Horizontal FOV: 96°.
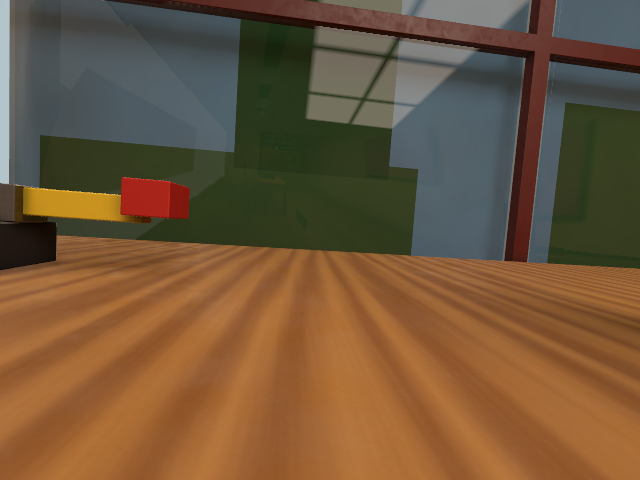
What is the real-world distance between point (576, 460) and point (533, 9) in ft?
3.999

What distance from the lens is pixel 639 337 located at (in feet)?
0.812

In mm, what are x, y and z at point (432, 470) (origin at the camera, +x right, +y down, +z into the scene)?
(37, 76, 96)

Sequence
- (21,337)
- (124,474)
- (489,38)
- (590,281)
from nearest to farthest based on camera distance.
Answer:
(124,474) < (21,337) < (590,281) < (489,38)

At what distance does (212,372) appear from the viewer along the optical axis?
0.482 feet

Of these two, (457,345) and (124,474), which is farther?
(457,345)

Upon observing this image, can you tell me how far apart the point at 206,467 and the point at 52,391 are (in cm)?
8.5

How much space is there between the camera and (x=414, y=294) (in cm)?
35.3

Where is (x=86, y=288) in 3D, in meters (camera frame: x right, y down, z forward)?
(-0.228, 0.047, 0.283)

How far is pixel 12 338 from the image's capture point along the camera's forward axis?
0.555 ft

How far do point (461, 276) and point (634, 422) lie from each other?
1.340 feet

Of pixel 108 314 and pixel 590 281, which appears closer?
pixel 108 314

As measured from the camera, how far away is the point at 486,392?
0.146 metres

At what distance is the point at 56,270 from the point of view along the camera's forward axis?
13.86 inches

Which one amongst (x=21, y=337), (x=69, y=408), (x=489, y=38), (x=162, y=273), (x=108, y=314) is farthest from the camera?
(x=489, y=38)

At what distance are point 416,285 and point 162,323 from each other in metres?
0.321

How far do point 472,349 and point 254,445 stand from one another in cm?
16.0

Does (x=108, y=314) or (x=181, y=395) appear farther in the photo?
(x=108, y=314)

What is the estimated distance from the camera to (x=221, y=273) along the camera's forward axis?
402mm

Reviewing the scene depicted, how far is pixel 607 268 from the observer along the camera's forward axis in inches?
34.34

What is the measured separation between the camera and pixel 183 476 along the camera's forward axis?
8.8 centimetres

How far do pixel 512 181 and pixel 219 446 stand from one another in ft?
3.827

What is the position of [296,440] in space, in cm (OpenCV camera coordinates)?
(-0.9, 7.3, 10.5)
